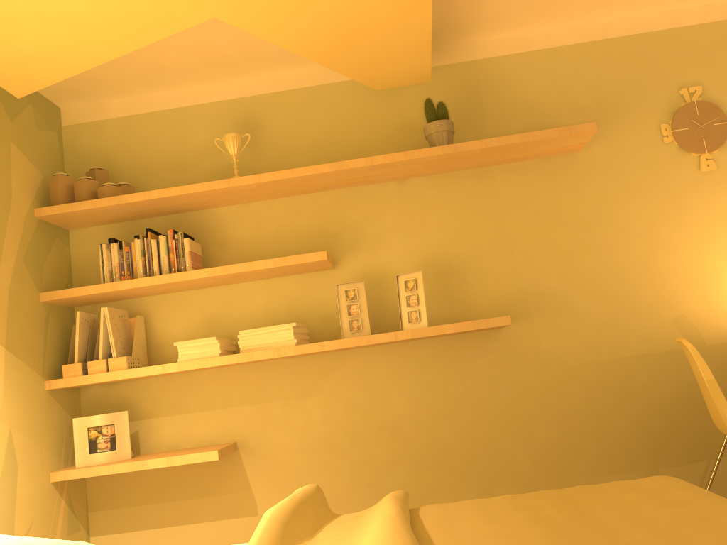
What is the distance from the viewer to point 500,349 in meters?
3.00

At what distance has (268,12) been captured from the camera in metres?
2.29

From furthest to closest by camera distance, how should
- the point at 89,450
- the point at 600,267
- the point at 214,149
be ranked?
1. the point at 214,149
2. the point at 600,267
3. the point at 89,450

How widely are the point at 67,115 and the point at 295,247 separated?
1.42 metres

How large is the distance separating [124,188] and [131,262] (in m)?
0.40

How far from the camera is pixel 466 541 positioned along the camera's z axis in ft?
4.67

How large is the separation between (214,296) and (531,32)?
209cm

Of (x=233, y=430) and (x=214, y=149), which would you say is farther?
(x=214, y=149)

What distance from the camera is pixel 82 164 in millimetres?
3272

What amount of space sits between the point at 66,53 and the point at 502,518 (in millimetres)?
2207

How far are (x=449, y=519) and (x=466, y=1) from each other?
2243 millimetres

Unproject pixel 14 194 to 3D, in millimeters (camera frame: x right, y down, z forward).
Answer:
(-1549, -345, 2794)

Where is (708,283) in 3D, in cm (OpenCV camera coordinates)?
(163, 5, 297)

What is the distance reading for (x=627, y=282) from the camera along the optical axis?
300cm

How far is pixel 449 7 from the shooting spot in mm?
2878

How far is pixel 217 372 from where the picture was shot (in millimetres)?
3070

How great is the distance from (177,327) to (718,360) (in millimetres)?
2579

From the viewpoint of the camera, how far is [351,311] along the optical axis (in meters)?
2.90

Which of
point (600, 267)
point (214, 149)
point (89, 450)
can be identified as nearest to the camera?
point (89, 450)

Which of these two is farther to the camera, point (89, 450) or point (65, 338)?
point (65, 338)

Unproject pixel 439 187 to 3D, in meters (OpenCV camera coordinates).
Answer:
(0.38, -0.42, 3.13)

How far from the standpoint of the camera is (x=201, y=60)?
304 cm
